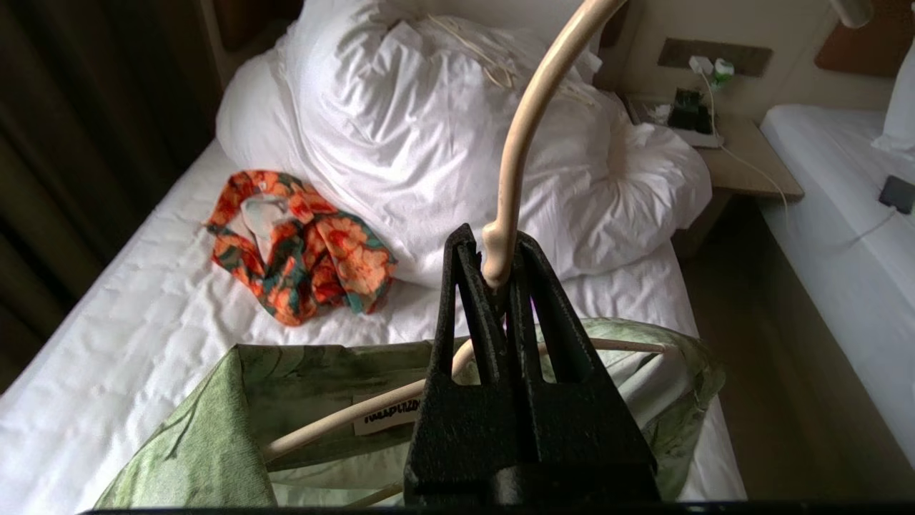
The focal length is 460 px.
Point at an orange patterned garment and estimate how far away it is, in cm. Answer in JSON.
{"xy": [329, 265], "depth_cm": 83.3}
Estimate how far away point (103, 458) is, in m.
0.664
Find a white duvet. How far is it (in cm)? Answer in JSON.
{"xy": [389, 83], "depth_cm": 82.6}
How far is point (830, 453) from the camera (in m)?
1.320
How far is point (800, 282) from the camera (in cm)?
141.4
